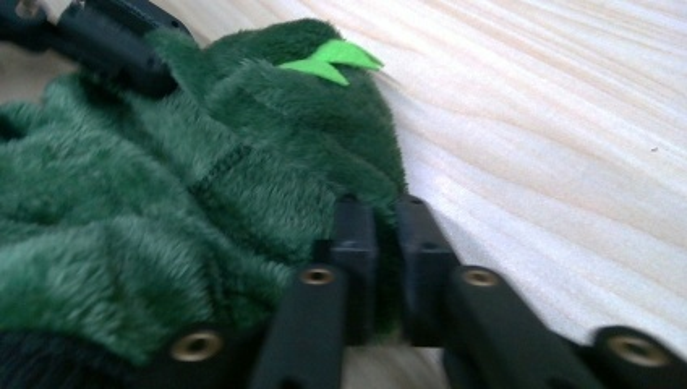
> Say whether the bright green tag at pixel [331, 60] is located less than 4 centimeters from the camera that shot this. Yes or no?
no
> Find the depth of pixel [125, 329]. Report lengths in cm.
6.7 centimeters
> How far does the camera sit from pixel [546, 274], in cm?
10.4 centimeters
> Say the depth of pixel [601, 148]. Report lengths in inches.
4.7 inches
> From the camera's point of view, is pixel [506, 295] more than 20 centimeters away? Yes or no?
no
